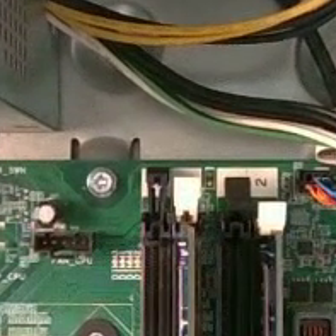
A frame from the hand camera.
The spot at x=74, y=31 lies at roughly 177 millimetres from the camera.
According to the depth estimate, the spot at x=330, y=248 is 184 millimetres from the camera.
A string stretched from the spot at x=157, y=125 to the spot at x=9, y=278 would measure 60 millimetres.
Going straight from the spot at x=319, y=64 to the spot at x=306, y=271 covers 58 millimetres.
